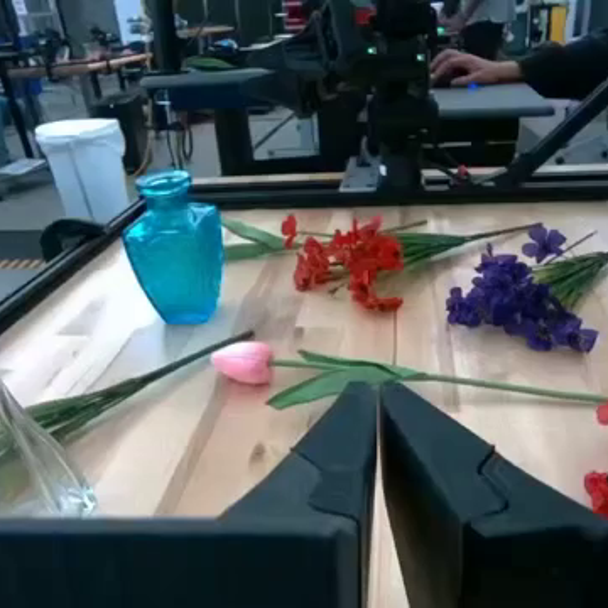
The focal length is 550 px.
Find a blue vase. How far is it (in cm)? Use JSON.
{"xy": [174, 247], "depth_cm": 44.7}
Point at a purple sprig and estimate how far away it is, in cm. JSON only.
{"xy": [509, 303], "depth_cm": 41.9}
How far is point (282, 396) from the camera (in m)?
0.36
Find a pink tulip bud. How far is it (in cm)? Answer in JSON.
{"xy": [242, 360], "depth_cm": 38.8}
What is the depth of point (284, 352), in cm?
43.6
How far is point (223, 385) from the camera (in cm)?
40.1
